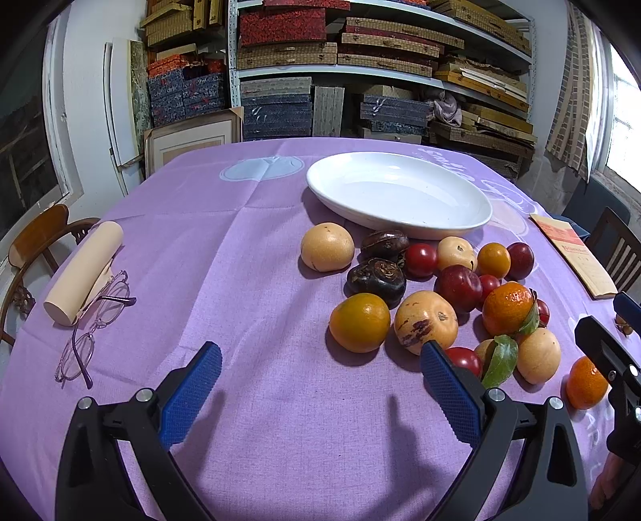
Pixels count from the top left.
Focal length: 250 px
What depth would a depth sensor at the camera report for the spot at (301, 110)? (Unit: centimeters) about 114.1 cm
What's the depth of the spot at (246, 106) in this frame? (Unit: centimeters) about 110.0 cm
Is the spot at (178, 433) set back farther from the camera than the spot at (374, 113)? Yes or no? no
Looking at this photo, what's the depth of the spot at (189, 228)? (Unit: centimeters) about 27.6 cm
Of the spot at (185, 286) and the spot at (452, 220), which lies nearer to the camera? the spot at (185, 286)
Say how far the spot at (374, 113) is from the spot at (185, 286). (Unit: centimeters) about 136.0 cm
